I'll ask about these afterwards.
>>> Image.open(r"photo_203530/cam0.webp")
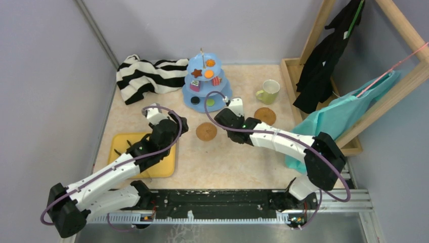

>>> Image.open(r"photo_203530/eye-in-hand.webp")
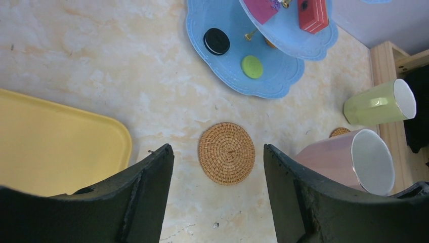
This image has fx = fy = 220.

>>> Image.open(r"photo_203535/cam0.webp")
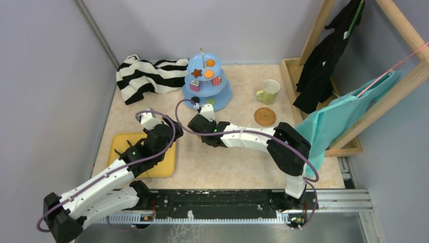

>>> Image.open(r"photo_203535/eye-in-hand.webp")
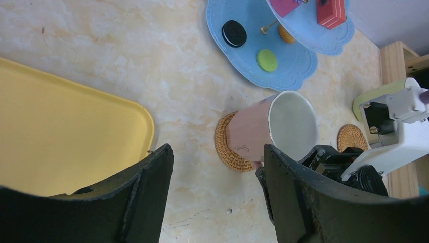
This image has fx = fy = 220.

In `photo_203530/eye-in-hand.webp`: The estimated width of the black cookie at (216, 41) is 0.05 m.
